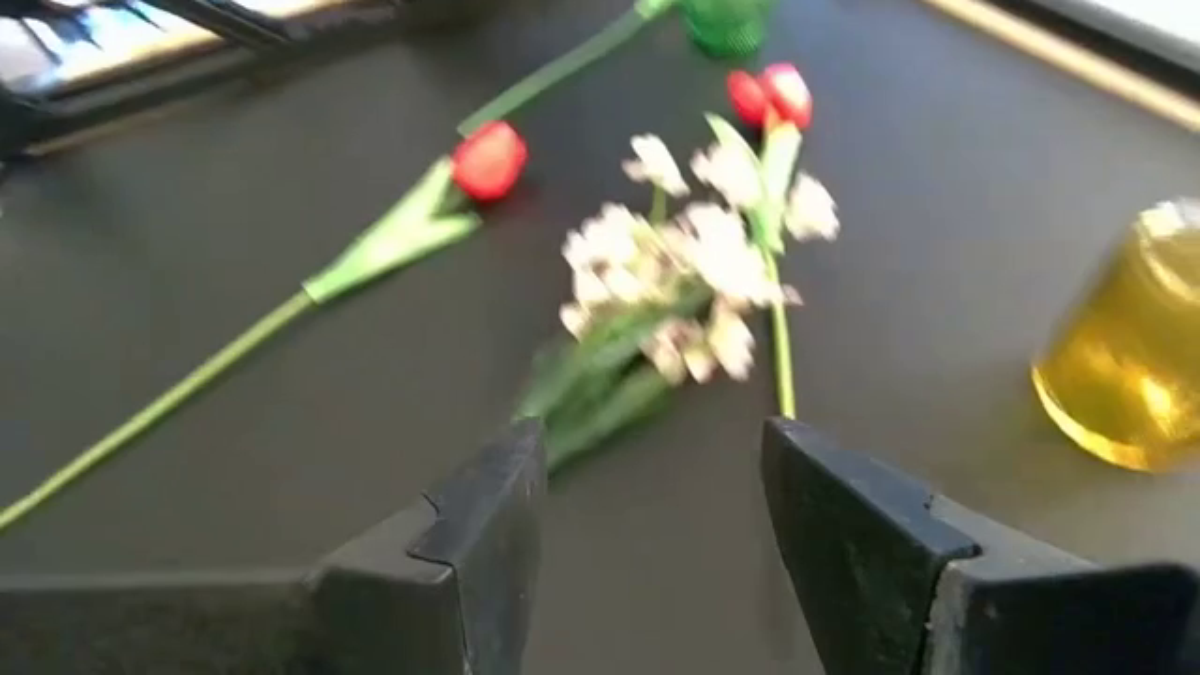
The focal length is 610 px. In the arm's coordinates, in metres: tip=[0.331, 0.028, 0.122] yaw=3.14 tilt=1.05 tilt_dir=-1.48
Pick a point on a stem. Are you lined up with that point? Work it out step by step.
Stem: at (297, 306)
Where the gripper would land if lowered straight down: (706, 626)
Gap right in the picture ~ -0.208 m
Gap up in the picture ~ 0.168 m
Picture right, in the arm's axes = (cos(yaw), sin(yaw)) = (cos(3.14), sin(3.14)) = (-1.000, 0.002)
Picture up, in the arm's axes = (-sin(yaw), cos(yaw)) = (-0.002, -1.000)
Move = gap right * picture right + gap up * picture up = -0.208 * (-1.000, 0.002) + 0.168 * (-0.002, -1.000) = (0.208, -0.168) m
Target = tip + move = (0.331, 0.028) + (0.208, -0.168) = (0.539, -0.140) m
Length of the move = sqrt(0.208**2 + (-0.168)**2) = 0.267 m
Lined up (within 0.02 m)? 0.267 >= 0.02, so no
